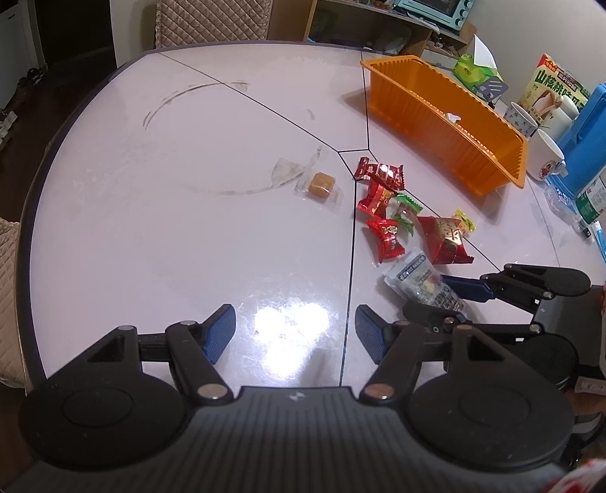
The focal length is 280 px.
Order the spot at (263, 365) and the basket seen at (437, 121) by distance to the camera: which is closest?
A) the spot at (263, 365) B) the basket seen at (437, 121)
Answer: A
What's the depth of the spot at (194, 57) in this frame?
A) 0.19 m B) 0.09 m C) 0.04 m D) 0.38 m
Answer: D
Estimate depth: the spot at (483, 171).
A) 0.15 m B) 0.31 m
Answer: B
